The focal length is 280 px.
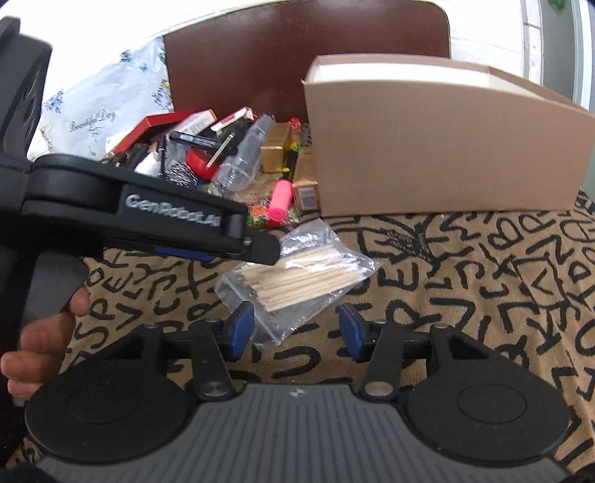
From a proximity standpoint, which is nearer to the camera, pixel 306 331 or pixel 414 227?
pixel 306 331

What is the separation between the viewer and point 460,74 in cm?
33.6

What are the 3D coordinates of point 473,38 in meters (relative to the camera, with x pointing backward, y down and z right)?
(-0.329, -0.381, 0.323)

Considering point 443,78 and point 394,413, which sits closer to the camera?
point 394,413

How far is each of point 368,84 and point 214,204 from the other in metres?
0.139

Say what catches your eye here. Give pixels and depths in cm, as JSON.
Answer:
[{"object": "brown cardboard box", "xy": [446, 148], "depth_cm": 18.7}, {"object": "bag", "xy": [297, 274], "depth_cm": 17.7}]

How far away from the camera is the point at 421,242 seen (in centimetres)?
21.4

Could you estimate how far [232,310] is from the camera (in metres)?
0.182

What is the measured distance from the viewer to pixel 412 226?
0.229m

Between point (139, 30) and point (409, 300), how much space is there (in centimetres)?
63.2

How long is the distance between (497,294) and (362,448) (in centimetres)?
17.7

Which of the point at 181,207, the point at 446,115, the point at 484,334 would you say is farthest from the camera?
the point at 446,115

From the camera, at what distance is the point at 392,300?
0.570ft

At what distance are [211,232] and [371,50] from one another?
421mm

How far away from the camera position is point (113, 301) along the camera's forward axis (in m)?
0.206

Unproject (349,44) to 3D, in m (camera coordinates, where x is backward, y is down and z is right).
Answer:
(-0.350, -0.313, 0.079)

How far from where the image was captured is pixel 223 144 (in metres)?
0.262

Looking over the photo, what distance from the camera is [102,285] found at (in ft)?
0.730
